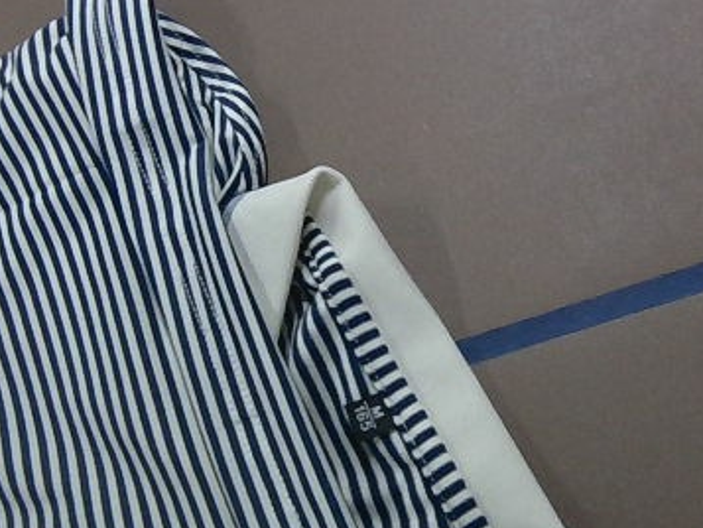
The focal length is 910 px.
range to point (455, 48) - 0.358 m
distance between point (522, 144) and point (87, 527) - 0.206 m
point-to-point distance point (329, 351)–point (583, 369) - 0.089 m
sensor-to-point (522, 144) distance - 0.337 m
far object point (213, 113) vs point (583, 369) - Point (213, 113)
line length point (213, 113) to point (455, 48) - 0.098 m
